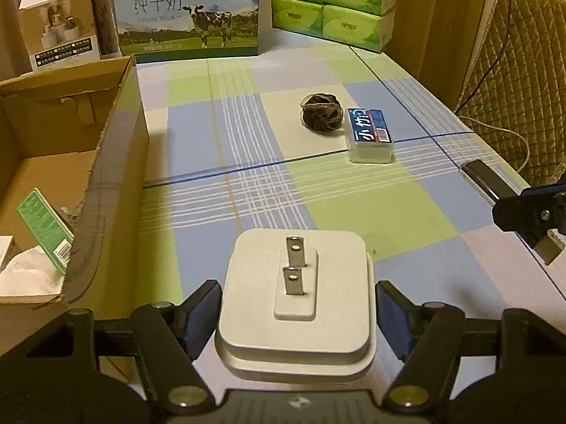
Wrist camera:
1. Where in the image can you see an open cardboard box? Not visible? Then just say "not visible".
x=117, y=157
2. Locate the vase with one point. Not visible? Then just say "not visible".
not visible
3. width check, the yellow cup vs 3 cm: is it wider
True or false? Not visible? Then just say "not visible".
not visible
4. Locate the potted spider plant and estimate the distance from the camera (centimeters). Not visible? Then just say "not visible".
not visible
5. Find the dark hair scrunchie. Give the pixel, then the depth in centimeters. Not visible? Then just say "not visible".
x=320, y=111, 48.9 cm
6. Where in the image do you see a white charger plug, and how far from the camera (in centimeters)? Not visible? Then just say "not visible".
x=296, y=294, 12.7 cm
